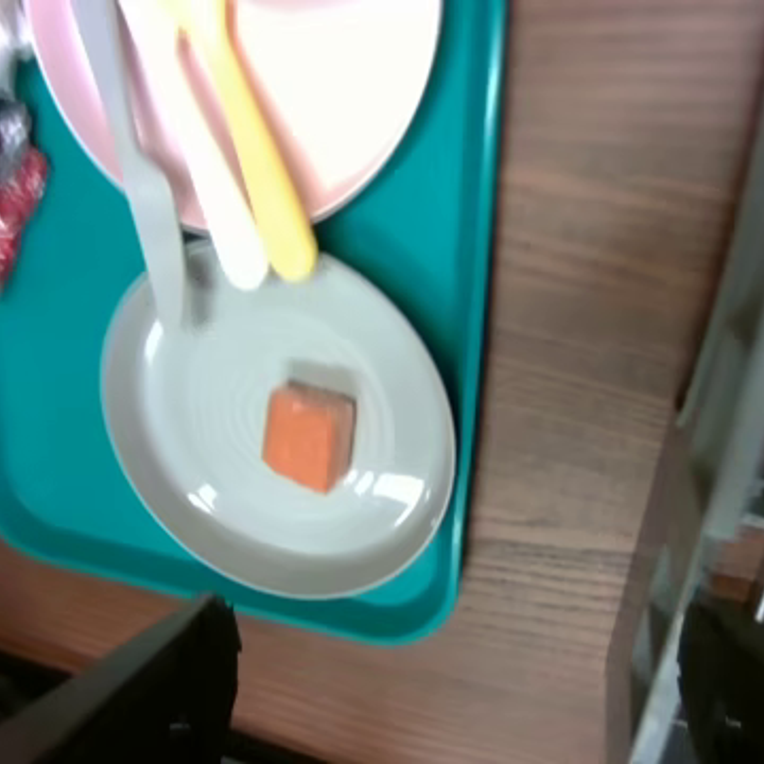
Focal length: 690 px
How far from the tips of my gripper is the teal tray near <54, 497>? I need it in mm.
401
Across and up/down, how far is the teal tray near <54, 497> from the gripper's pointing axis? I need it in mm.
245 left, 165 down
